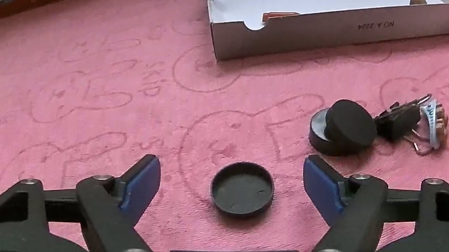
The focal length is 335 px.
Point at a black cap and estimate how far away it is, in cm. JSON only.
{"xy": [241, 189], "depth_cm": 17.3}
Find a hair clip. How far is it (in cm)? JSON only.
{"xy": [432, 117], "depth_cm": 18.4}
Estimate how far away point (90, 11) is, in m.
0.481
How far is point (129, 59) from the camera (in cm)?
32.0
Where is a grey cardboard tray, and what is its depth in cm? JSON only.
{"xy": [347, 30], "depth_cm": 28.4}
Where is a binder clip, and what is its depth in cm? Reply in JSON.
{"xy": [398, 117], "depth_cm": 18.6}
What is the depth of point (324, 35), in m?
0.285
